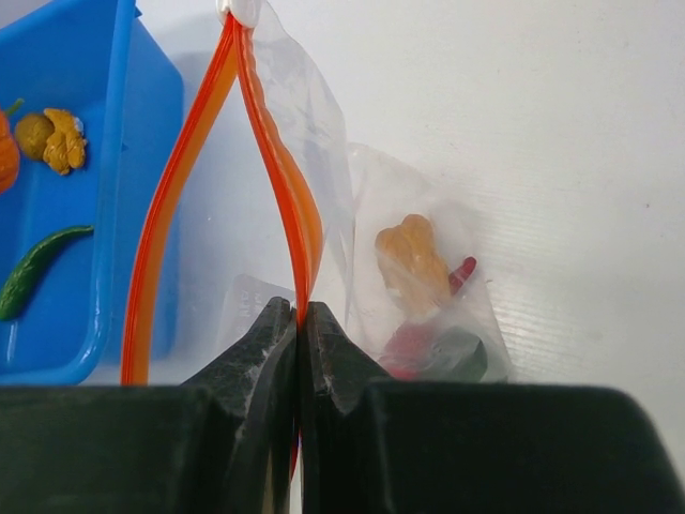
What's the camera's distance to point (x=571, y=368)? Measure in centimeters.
32.1 centimeters
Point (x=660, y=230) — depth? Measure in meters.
0.326 meters
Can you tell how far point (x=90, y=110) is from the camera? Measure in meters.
0.569 meters
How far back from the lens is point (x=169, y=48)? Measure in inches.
21.8 inches
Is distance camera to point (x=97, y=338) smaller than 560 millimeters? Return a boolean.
true
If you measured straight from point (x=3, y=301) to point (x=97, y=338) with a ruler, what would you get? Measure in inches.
11.0 inches
